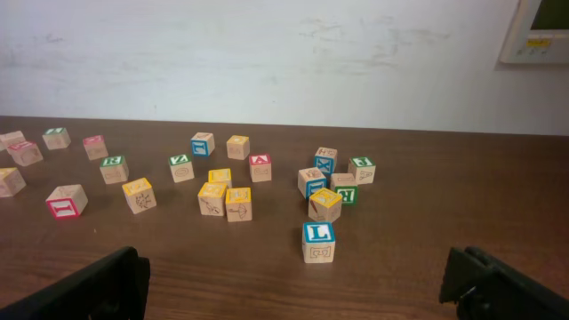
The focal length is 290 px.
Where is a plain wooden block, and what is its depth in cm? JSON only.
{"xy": [212, 192], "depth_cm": 36.7}
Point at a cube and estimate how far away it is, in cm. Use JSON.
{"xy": [237, 196], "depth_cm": 35.9}
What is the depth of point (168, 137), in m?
0.58
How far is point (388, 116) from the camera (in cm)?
60.2
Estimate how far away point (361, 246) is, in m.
0.33
